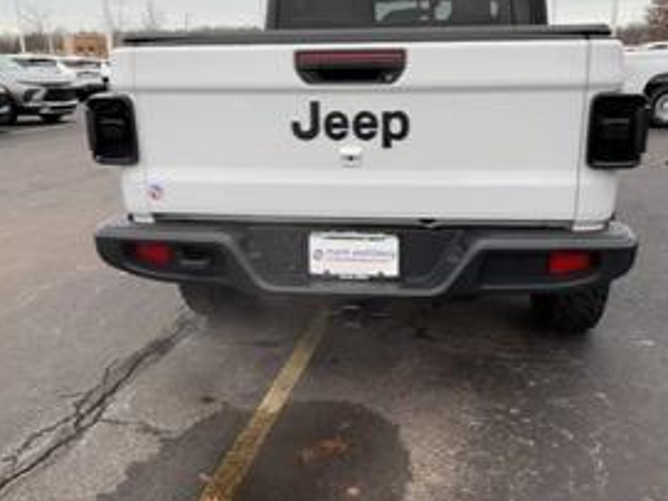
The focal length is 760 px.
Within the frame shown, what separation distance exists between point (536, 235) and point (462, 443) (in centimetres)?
88

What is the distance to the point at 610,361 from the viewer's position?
371cm

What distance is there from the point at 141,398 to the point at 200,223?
90cm

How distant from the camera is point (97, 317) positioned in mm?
4601

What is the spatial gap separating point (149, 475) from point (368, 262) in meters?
1.15

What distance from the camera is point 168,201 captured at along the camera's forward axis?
126 inches

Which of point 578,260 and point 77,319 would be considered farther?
point 77,319

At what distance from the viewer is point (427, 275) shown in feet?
9.80

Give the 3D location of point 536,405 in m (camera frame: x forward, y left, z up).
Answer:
(3.30, -0.89, -0.68)

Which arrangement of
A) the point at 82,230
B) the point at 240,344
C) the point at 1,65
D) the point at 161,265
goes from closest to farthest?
1. the point at 161,265
2. the point at 240,344
3. the point at 82,230
4. the point at 1,65

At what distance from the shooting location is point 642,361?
3708 mm

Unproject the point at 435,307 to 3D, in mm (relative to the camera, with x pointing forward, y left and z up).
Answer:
(4446, -601, -331)

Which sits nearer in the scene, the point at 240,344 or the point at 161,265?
the point at 161,265

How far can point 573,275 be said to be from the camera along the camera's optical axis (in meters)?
2.92

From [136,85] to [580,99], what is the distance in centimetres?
172

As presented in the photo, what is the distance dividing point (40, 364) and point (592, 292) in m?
2.79

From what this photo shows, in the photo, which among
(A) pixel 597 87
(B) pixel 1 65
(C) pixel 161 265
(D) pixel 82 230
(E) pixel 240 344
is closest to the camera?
(A) pixel 597 87

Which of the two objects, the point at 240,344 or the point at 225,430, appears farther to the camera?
the point at 240,344

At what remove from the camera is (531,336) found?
4017mm

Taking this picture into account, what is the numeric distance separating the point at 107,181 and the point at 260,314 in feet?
18.2

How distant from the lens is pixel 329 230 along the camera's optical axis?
3041 mm

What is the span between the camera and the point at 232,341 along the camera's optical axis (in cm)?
412

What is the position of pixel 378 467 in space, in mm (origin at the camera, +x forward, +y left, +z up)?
(2882, -173, -818)
